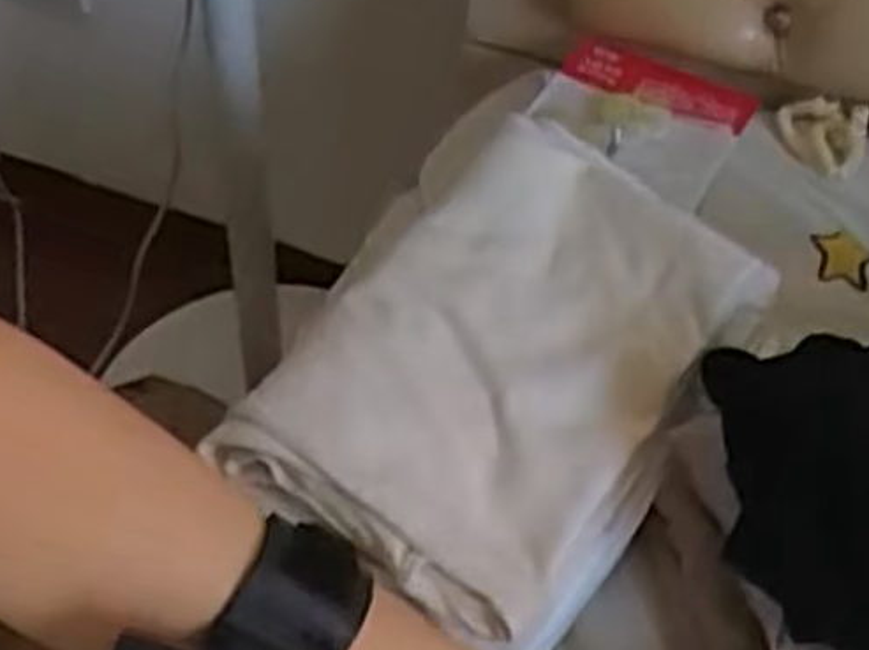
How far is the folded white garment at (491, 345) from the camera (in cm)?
58.0
